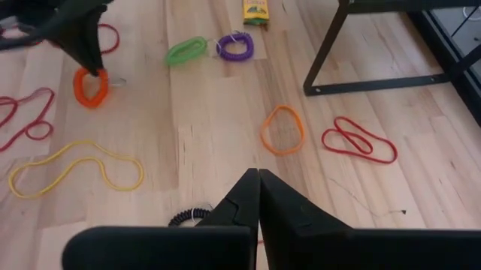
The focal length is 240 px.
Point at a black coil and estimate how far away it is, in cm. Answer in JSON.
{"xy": [201, 211], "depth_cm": 24.5}
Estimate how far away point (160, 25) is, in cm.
35.5
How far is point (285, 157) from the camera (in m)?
0.28
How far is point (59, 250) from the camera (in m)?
0.23
